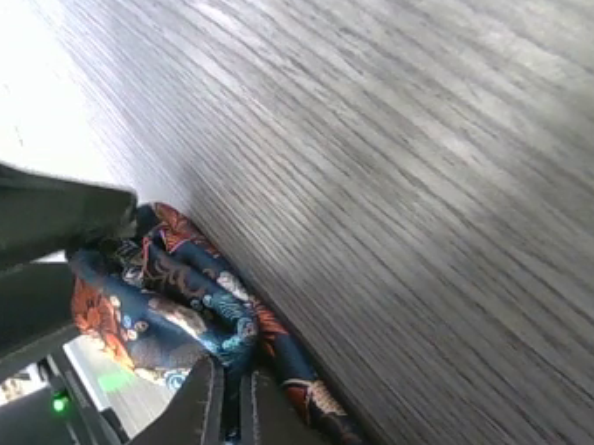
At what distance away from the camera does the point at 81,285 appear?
165mm

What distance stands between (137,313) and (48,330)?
3.4cm

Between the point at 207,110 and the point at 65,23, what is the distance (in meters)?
0.089

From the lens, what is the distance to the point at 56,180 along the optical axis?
0.559ft

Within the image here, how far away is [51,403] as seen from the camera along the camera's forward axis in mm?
435

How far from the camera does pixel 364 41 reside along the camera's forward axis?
3.78 inches

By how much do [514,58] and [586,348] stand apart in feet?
0.111

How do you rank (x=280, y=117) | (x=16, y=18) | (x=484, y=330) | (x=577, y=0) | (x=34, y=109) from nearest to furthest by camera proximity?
(x=577, y=0) < (x=484, y=330) < (x=280, y=117) < (x=16, y=18) < (x=34, y=109)

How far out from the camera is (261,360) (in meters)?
0.141

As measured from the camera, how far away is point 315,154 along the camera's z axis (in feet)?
0.378

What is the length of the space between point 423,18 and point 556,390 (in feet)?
0.159

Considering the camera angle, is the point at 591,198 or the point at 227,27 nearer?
the point at 591,198

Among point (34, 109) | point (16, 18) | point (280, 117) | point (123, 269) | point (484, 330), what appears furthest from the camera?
point (34, 109)

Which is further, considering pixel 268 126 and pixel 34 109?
pixel 34 109

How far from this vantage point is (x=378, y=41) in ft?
0.308

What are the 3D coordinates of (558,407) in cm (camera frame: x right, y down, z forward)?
(3.3, 2.3, 8.7)

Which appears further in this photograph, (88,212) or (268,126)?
(88,212)

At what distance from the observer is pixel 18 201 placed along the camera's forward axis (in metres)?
0.162

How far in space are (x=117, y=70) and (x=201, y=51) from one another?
5.3 centimetres

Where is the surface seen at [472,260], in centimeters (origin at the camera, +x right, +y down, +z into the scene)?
(2.3, 0.5, 9.2)

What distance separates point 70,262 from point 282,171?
0.067 m

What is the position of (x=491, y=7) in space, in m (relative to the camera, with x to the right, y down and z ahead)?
(0.021, -0.023, 0.077)

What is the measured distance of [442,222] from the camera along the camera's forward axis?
0.094 m
